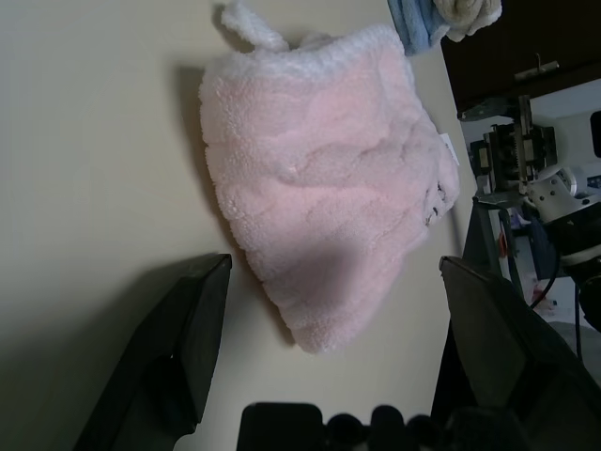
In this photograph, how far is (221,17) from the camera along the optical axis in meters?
0.14

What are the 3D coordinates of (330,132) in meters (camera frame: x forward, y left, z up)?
(0.139, -0.011, 0.037)

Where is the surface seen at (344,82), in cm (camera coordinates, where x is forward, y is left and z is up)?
(14.5, -1.7, 5.8)

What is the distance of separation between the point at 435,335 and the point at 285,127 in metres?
0.28

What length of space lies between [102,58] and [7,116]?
31mm

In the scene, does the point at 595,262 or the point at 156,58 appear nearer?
the point at 156,58

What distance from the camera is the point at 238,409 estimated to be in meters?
0.12

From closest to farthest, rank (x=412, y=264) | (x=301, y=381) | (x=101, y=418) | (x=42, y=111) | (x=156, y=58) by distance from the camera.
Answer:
(x=101, y=418) → (x=42, y=111) → (x=156, y=58) → (x=301, y=381) → (x=412, y=264)

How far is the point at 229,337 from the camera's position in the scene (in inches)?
4.85

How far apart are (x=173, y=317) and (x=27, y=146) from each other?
49 mm

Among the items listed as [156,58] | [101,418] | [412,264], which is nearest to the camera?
[101,418]

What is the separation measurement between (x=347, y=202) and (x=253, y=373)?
7.2cm

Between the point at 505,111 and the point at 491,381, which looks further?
the point at 505,111

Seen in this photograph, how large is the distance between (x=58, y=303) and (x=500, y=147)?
0.39 m

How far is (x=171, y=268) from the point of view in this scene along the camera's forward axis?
106 millimetres

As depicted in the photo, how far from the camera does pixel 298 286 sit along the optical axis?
0.14 meters

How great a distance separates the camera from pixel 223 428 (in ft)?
0.38

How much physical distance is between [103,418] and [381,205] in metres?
0.13

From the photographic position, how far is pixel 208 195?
0.12 m

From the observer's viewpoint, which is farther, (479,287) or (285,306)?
(285,306)

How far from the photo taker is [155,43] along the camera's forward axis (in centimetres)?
11.3

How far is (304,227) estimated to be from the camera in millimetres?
135

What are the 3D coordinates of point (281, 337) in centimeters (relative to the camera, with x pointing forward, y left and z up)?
(14.6, 0.8, -4.3)
